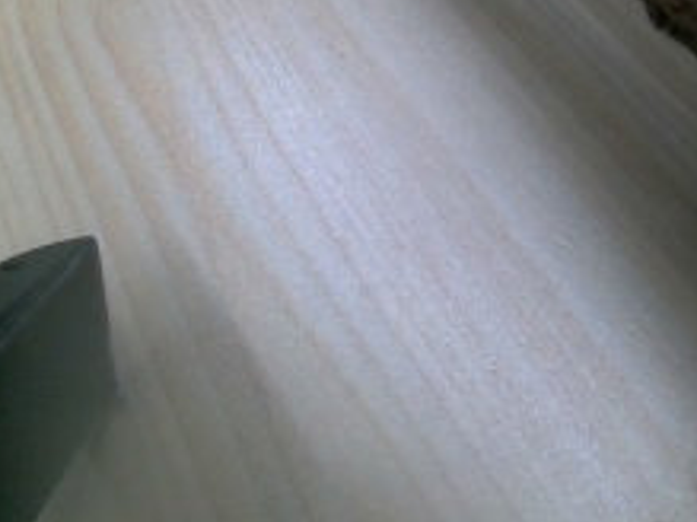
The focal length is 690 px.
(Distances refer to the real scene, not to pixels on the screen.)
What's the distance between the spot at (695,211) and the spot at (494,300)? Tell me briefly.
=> Around 35 millimeters.
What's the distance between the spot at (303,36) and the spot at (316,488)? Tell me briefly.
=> Around 76 millimeters.
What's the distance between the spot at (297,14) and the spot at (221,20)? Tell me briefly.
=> Around 14 millimeters.
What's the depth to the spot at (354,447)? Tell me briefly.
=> Maybe 93 millimeters.
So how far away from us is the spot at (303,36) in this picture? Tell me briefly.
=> 122 millimeters.
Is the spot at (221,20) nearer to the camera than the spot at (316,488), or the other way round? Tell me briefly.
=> The spot at (316,488), by the look of it.
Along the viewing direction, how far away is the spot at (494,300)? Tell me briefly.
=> 100 millimeters from the camera.
